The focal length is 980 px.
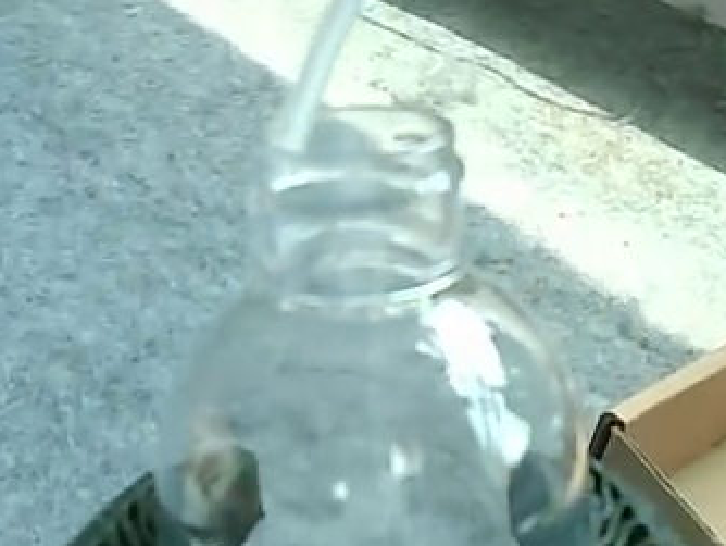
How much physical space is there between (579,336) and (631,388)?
0.025 m

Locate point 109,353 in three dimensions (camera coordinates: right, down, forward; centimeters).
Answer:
(-7.2, 2.3, 28.4)

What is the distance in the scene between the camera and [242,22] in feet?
1.426

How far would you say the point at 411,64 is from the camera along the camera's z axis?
1.378 ft

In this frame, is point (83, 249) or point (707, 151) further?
point (707, 151)

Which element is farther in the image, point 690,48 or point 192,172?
point 690,48

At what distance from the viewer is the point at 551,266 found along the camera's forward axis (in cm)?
32.7

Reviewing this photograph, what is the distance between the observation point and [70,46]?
0.407 m

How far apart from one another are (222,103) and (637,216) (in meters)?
0.164

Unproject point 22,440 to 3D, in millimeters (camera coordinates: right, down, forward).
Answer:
(-88, 43, 259)

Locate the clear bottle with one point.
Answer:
(366, 451)

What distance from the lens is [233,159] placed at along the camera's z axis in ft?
1.173

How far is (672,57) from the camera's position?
0.443 m

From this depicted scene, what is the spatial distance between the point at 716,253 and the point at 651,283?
0.109ft

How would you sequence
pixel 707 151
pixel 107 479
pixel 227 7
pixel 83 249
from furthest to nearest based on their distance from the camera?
pixel 227 7
pixel 707 151
pixel 83 249
pixel 107 479

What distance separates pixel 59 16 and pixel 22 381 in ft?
0.681

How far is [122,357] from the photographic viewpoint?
283mm

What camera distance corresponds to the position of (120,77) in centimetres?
39.3
